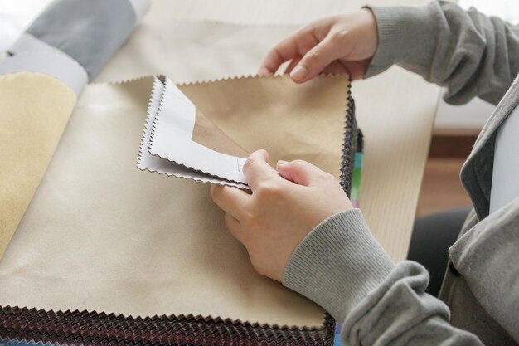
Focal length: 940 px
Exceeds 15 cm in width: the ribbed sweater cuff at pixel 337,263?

No.

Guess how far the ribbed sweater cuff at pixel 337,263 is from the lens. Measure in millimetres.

Roughly 872 mm.

